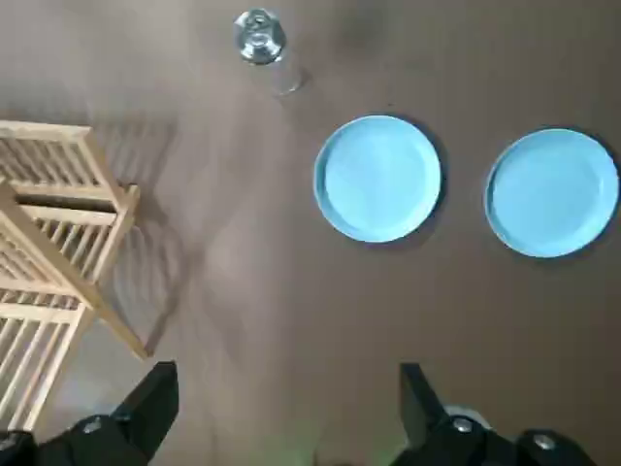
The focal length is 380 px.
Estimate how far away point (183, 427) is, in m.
0.666
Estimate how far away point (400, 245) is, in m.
0.583
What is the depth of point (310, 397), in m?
0.638
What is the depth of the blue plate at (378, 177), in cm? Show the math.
Real span ≈ 18.7 cm
Edges: (377, 116), (377, 242)
Span in the image = 242 - 116 = 126 px
Distance from the camera = focal length · real span / span in the image = 380 · 18.7 / 126 = 56.4 cm
